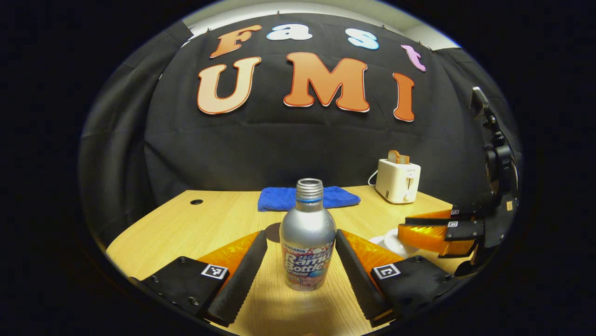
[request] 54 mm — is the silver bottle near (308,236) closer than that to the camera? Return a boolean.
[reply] false
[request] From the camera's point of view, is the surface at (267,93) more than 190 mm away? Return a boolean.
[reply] true
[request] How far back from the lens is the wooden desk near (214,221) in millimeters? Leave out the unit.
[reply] 312
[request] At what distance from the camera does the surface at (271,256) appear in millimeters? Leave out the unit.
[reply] 215
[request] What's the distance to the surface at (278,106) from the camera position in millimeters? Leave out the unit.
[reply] 481
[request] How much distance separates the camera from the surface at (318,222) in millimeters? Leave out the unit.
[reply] 117
